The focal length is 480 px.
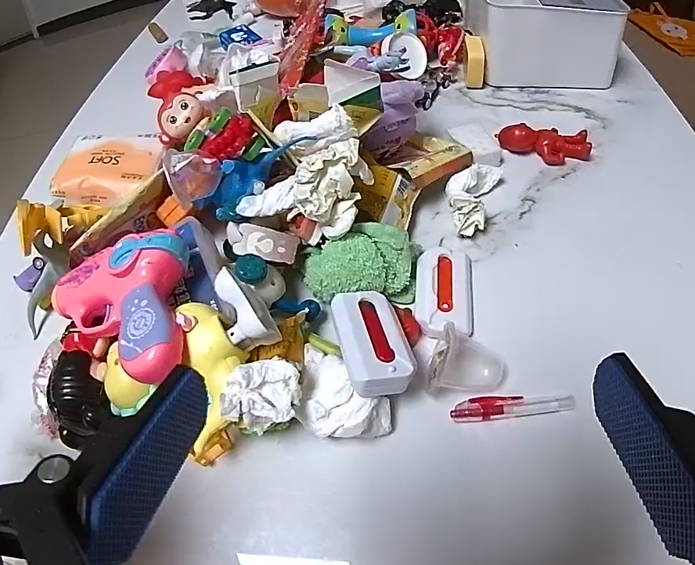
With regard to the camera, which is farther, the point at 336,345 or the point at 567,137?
the point at 567,137

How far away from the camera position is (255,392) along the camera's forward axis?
0.252 meters

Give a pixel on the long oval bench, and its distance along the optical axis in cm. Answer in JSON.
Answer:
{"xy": [553, 536], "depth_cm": 23.3}

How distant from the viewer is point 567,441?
0.872 feet

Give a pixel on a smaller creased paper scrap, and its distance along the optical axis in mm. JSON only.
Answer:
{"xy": [471, 199], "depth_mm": 357}

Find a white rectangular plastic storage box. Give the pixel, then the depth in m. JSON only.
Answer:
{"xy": [545, 34], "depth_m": 0.423}

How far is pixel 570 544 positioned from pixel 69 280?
0.359 meters

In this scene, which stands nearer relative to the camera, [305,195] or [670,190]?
[305,195]

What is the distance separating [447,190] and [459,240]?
0.046 meters

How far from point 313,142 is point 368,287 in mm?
105

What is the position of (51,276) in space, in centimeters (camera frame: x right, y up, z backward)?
(-25.6, -0.1, -35.8)

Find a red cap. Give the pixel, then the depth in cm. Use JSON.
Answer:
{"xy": [478, 409], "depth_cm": 28.2}

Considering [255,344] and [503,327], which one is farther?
[503,327]

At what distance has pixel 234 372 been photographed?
25.3cm

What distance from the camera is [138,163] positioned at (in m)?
0.410

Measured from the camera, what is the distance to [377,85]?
0.306m

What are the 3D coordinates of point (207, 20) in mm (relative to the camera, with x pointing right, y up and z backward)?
(-250, 434, -707)

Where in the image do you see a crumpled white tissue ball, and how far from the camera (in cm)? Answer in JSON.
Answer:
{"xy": [262, 395], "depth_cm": 25.3}

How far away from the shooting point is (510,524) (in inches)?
9.55

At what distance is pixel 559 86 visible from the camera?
1.564 feet

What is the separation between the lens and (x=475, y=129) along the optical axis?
0.417 m

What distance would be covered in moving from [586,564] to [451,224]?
27.2 centimetres
